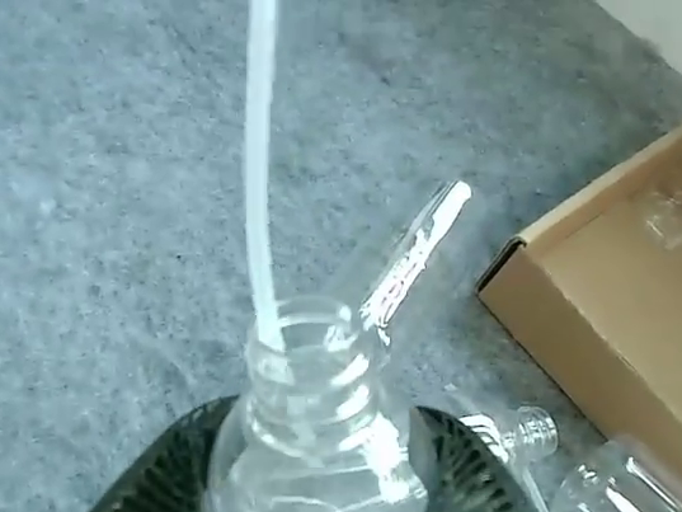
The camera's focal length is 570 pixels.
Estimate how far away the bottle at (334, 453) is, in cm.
10.6
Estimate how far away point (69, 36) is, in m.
0.278
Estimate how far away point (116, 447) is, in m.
0.193
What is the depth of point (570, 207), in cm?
23.8
